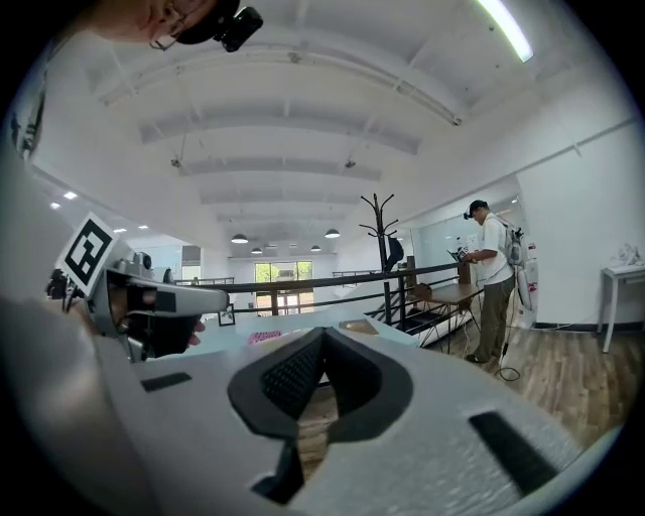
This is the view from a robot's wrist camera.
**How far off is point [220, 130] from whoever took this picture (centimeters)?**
189.8 centimeters

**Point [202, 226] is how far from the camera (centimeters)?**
441.4 centimeters

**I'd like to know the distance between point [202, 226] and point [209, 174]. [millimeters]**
2043 millimeters

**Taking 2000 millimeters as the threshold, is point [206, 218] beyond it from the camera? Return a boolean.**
true

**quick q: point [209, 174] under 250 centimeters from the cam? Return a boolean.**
false

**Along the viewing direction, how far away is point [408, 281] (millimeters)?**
3346 millimeters

